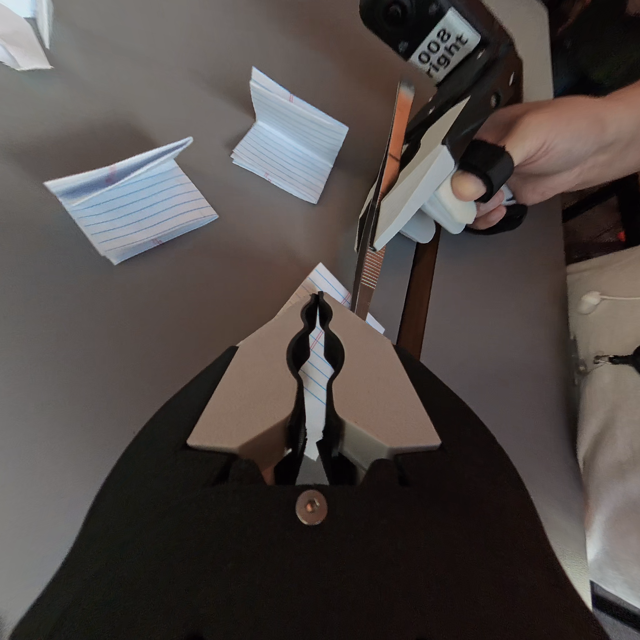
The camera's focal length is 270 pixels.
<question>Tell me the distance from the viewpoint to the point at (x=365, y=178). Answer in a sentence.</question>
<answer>In this image, the depth of the point at (x=365, y=178) is roughly 224 millimetres.</answer>
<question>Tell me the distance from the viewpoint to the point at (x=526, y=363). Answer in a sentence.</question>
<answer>In this image, the depth of the point at (x=526, y=363) is roughly 224 millimetres.</answer>
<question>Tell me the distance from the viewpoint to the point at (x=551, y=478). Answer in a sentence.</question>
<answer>In this image, the depth of the point at (x=551, y=478) is roughly 197 millimetres.</answer>
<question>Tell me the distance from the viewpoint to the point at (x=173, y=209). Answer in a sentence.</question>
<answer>In this image, the depth of the point at (x=173, y=209) is roughly 157 millimetres.</answer>
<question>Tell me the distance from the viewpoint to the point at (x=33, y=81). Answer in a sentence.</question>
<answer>In this image, the depth of the point at (x=33, y=81) is roughly 155 millimetres.</answer>
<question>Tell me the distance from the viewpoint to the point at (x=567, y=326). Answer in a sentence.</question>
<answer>In this image, the depth of the point at (x=567, y=326) is roughly 258 millimetres.</answer>
